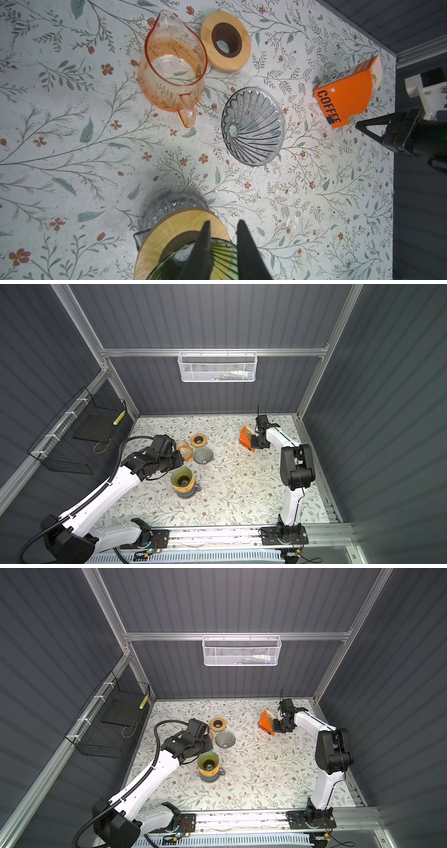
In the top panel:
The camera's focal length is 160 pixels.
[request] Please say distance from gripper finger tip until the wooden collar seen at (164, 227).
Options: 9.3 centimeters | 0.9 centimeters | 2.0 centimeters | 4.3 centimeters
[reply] 9.3 centimeters
